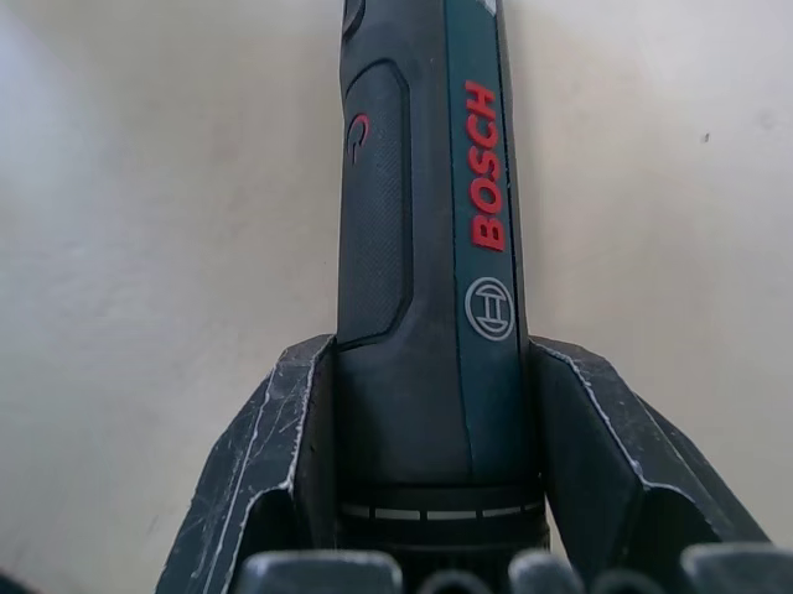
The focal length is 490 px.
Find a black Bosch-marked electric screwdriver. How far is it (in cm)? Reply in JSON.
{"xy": [439, 467], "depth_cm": 7.6}
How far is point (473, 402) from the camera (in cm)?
7.9
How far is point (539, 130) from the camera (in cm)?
13.1
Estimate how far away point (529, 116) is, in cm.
13.2
